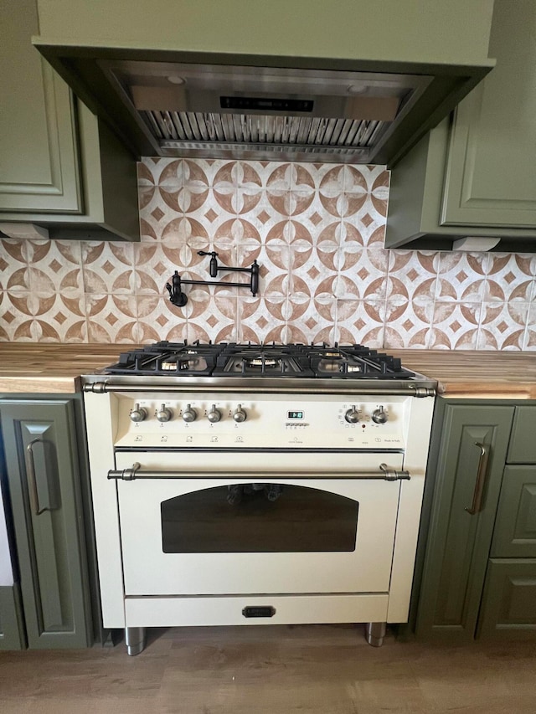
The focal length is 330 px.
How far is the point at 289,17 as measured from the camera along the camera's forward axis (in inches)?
30.2

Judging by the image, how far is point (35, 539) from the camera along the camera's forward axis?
3.11 feet

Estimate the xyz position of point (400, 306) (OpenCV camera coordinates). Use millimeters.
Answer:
(596, -226, 1466)

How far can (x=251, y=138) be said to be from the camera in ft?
3.91

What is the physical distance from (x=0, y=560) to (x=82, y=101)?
1366mm

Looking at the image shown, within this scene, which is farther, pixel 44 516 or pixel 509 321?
pixel 509 321

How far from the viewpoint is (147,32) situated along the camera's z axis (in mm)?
765

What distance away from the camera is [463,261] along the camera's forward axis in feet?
4.73

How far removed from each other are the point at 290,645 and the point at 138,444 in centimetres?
90

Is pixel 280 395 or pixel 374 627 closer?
pixel 280 395

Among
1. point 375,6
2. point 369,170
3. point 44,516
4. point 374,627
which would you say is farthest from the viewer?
point 369,170

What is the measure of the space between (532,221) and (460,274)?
39 cm

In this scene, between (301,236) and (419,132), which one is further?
(301,236)

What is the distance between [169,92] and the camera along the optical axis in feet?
3.06

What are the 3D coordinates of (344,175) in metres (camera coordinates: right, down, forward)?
(0.32, -0.76, 1.37)

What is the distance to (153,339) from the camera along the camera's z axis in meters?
1.44

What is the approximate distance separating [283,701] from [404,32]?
72.2 inches

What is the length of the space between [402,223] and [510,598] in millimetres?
1331

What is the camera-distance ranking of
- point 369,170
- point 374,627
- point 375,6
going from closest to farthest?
point 375,6, point 374,627, point 369,170

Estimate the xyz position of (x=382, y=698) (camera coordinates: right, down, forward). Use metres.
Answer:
(0.35, 1.03, 0.99)

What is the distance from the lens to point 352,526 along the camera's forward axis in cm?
100

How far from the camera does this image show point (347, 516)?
996 mm

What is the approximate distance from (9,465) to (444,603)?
4.55ft
